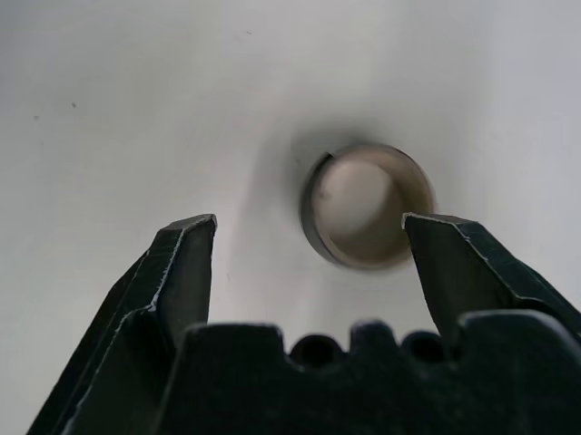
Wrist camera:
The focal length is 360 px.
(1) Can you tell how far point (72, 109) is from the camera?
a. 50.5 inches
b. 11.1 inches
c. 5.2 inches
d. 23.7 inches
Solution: c
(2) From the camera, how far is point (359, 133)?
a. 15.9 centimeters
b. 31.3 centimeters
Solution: a
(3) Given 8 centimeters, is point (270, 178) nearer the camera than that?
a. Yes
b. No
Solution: b
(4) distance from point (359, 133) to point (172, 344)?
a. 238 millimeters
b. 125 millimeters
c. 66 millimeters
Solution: b
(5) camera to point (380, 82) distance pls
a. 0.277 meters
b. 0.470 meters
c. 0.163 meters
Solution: c
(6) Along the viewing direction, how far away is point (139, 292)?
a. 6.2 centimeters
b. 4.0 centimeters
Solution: a
